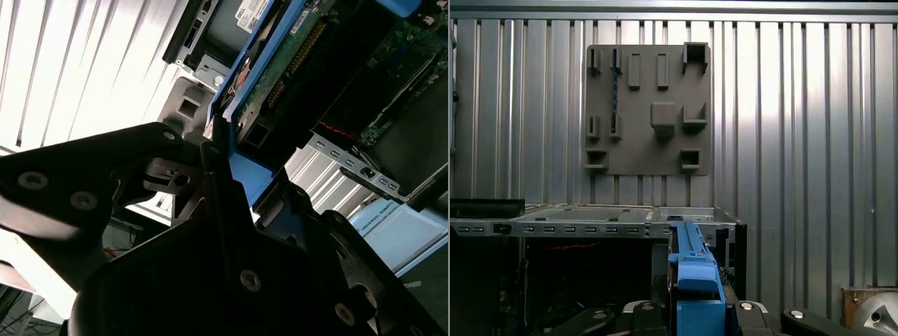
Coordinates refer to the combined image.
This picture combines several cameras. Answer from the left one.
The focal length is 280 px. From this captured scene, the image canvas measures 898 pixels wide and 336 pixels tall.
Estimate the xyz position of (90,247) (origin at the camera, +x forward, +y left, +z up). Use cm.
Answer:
(6.9, 3.3, -2.0)

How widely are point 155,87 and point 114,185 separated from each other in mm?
391

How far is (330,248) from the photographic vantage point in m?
0.092

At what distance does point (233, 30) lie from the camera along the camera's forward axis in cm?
25.8

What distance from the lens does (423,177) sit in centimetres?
34.2

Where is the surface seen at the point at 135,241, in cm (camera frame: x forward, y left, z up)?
(148.7, 46.8, -40.3)

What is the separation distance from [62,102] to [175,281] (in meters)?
0.489

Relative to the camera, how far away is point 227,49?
0.266 meters

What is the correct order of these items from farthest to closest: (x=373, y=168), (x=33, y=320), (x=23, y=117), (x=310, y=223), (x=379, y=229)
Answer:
(x=33, y=320)
(x=379, y=229)
(x=23, y=117)
(x=373, y=168)
(x=310, y=223)

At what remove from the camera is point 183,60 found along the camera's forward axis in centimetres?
26.3

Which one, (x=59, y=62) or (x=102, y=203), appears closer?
(x=102, y=203)

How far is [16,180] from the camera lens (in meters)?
0.066

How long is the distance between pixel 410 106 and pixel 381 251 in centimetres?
31.2

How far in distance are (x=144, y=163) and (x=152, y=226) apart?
138.9 centimetres

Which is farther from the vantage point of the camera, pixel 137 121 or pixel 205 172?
pixel 137 121

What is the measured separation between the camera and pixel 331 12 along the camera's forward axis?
0.103 m

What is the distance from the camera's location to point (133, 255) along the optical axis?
0.064 m
